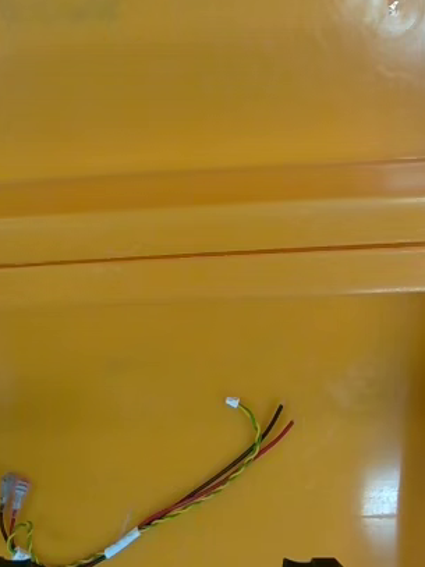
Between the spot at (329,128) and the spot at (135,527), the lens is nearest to the spot at (329,128).
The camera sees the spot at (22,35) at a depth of 21.0 cm.
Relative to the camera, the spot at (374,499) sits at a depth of 28.0 cm.
